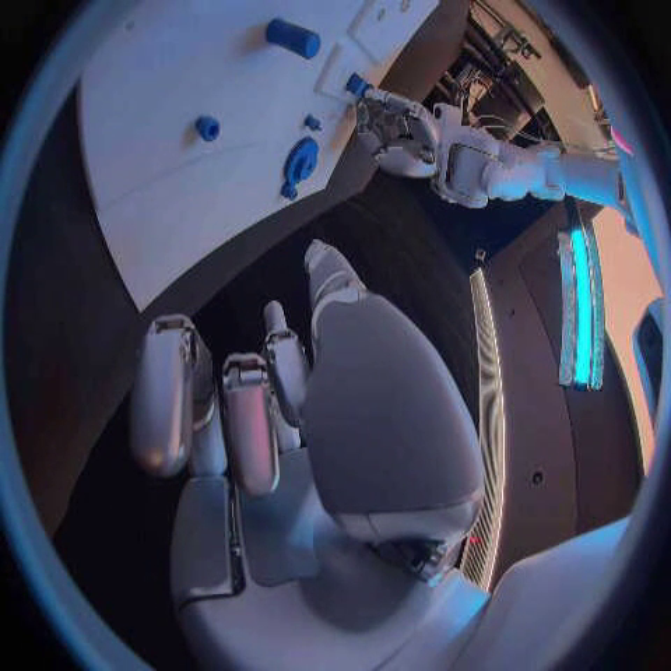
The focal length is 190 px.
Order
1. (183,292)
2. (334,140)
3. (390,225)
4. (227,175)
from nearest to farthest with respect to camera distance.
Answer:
(227,175) < (183,292) < (334,140) < (390,225)

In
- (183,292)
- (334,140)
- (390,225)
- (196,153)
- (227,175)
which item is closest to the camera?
(196,153)

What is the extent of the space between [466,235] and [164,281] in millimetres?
2880

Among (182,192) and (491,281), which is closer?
(182,192)

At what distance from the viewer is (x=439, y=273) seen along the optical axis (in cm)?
164.8

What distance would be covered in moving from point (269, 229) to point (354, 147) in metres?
0.25

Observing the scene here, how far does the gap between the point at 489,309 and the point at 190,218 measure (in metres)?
2.40

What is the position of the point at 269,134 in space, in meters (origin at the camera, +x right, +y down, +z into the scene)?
(-0.063, -0.165, 0.146)

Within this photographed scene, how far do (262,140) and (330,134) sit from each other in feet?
0.49

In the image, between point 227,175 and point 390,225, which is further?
point 390,225

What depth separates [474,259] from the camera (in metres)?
2.04

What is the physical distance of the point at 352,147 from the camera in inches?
13.25

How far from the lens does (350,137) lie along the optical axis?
29.3 cm

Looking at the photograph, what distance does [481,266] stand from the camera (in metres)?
2.03

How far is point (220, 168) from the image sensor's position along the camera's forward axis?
0.415ft

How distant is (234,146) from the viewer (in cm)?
12.1

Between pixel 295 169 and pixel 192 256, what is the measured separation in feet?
0.53

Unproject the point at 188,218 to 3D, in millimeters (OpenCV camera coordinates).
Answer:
(-132, -87, 132)

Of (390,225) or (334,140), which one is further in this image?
(390,225)

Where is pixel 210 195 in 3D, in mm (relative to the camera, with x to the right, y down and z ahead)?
(-114, -107, 139)

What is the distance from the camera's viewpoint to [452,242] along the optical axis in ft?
6.76

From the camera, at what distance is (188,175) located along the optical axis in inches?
4.00

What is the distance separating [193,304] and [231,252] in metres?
0.09
